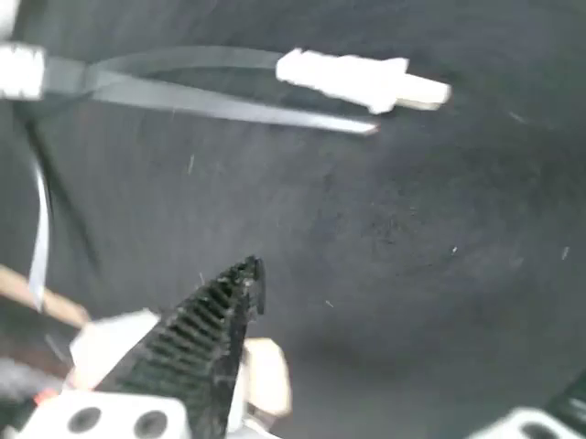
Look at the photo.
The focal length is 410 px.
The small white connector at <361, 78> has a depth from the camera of 150 mm.
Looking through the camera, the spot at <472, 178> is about 168 mm away.
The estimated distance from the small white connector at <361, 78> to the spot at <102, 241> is 142 mm.
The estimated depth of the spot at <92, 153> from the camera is 177 mm.
